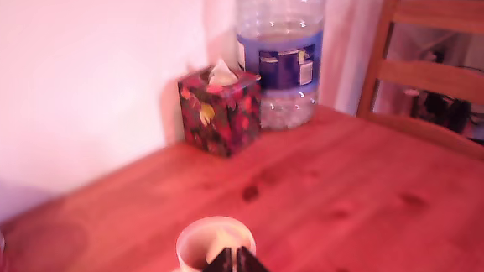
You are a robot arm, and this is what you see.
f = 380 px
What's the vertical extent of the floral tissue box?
I'd say 12.2 cm.
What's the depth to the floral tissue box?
Close to 63.1 cm.
